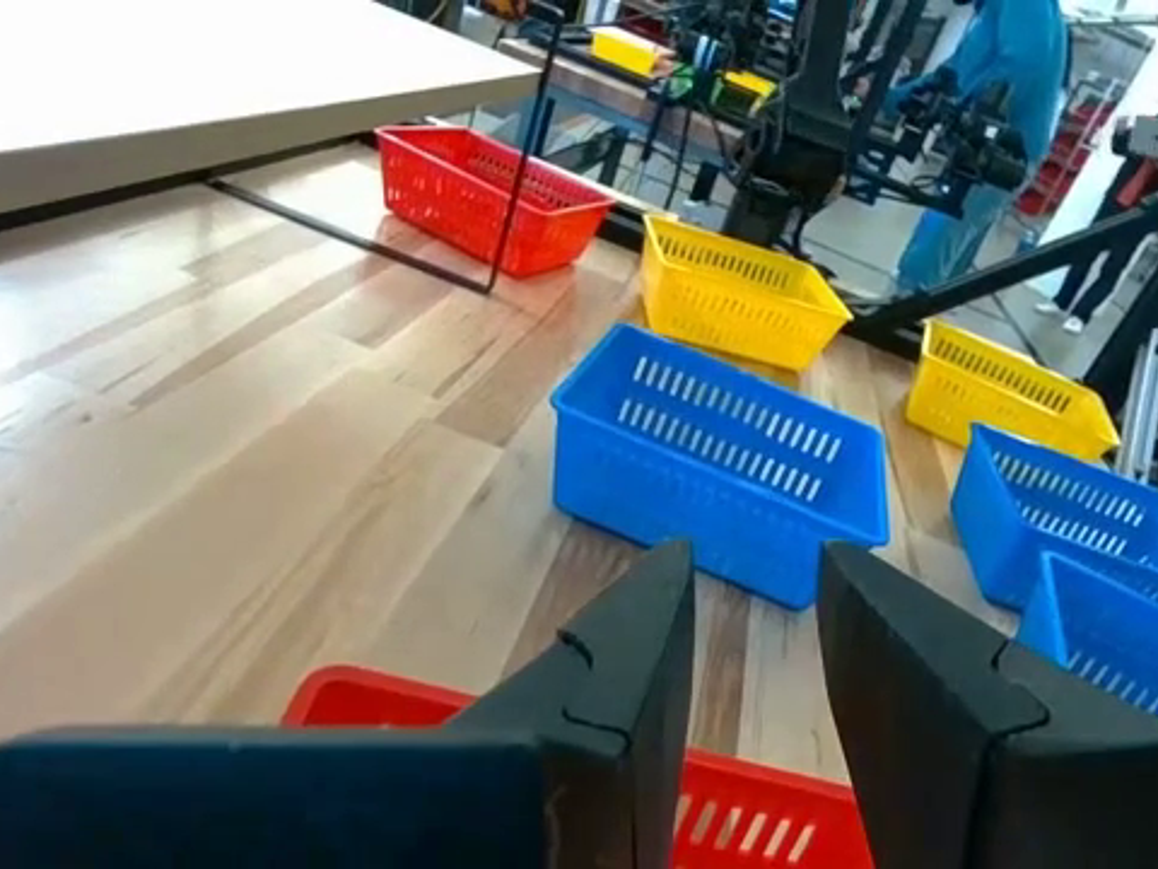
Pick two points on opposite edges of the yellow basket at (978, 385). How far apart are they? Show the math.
Real span ≈ 17.0 cm
Opposite edges: (917, 372), (1118, 439)
Span in the image = √((1118 - 917)² + (439 - 372)²) = 212 px
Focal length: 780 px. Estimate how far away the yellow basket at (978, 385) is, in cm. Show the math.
Depth = focal length × real span / span in the image = 780 × 17.0 / 212 = 62.5 cm
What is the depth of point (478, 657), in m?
0.28
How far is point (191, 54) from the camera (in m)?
0.24
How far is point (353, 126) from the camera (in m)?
0.27
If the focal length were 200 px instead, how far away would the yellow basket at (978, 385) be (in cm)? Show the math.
Depth = focal length × real span / span in the image = 200 × 17.0 / 212 = 16.0 cm
